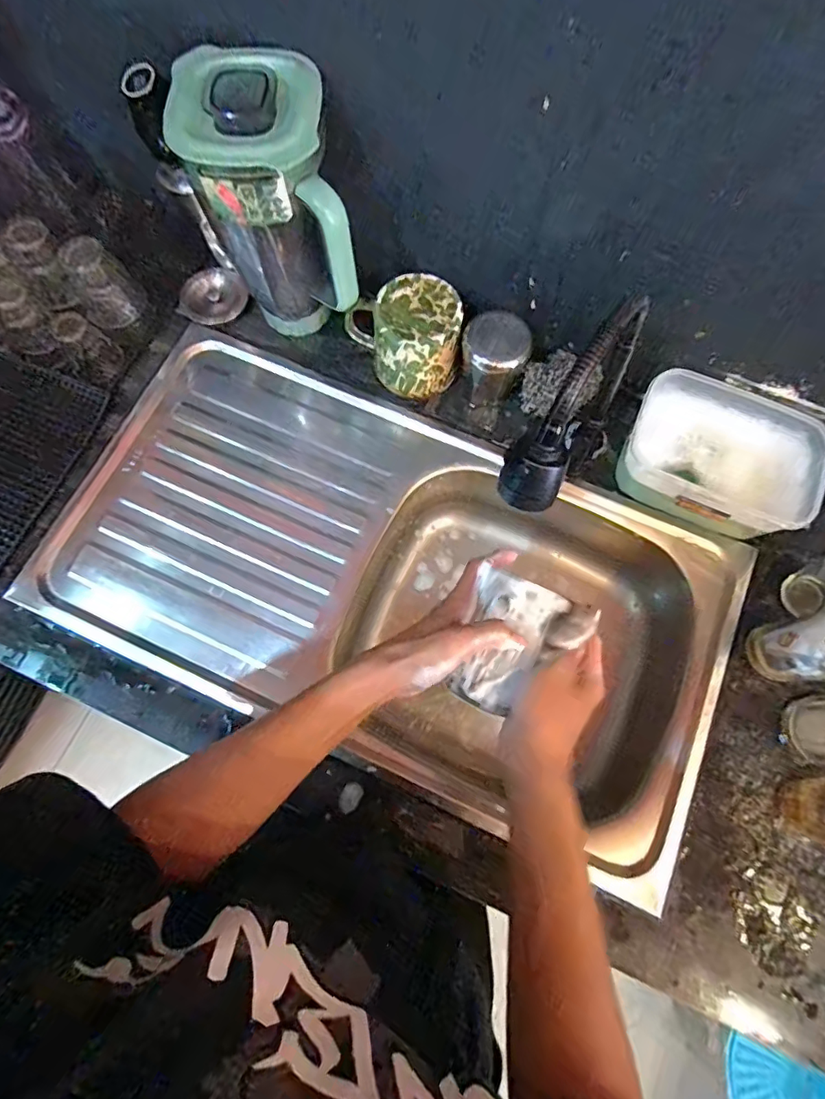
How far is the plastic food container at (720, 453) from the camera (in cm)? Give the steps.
Edges: (634, 421), (824, 497)
True size ≈ 23.0 cm
Size in the image = √((824 - 634)² + (497 - 421)²) = 205 px
Focal length ≈ 530 px
Depth = focal length · true size / size in the image = 530 · 23.0 / 205 = 59.5 cm
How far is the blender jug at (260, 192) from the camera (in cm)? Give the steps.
Edges: (230, 48), (285, 336)
True size ≈ 31.4 cm
Size in the image = √((285 - 230)² + (336 - 48)²) = 293 px
Depth = focal length · true size / size in the image = 530 · 31.4 / 293 = 56.8 cm
